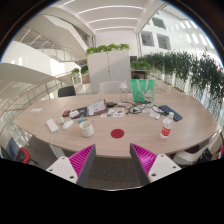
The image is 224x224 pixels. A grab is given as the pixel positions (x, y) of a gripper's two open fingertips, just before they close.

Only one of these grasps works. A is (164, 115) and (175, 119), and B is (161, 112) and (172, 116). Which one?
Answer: A

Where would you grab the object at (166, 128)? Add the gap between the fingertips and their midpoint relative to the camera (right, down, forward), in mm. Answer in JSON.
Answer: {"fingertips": [[166, 116], [173, 120]], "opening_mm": 51, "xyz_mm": [320, 37, 409]}

